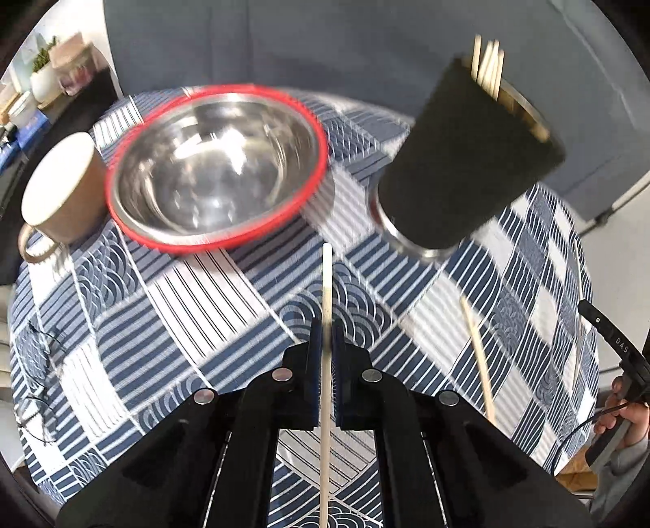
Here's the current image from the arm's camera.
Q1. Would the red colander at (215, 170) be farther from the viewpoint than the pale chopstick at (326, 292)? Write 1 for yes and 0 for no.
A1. 1

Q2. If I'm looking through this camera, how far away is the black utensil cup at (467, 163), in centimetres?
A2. roughly 13.2 cm

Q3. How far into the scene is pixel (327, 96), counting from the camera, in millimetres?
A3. roughly 292 mm

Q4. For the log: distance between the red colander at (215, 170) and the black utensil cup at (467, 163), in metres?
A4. roughly 0.205 m

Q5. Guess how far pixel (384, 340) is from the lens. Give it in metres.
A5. roughly 0.194 m

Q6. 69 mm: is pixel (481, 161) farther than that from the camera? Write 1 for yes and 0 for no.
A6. 1

